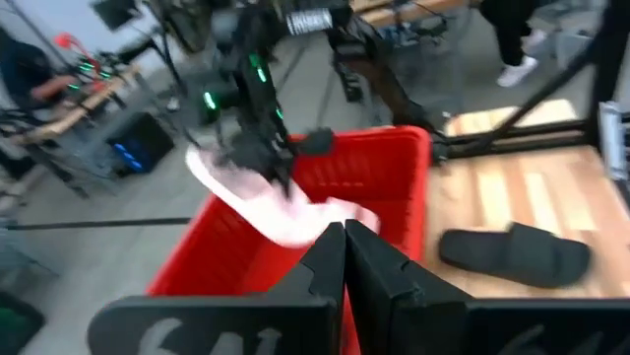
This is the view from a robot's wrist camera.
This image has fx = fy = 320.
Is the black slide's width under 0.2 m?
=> yes
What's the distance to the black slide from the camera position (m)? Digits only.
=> 0.529
